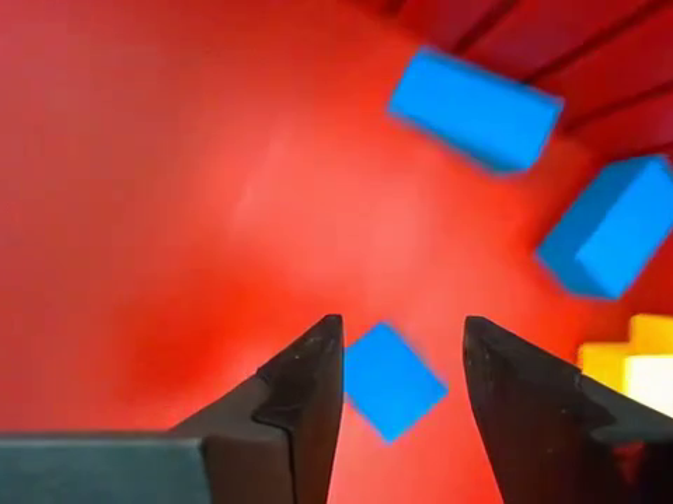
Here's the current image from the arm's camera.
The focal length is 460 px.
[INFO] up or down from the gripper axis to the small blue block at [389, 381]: down
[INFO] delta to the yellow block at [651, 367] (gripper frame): right: 11.7 cm, down: 5.8 cm, forward: 7.4 cm
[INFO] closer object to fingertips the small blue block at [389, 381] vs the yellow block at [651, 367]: small blue block
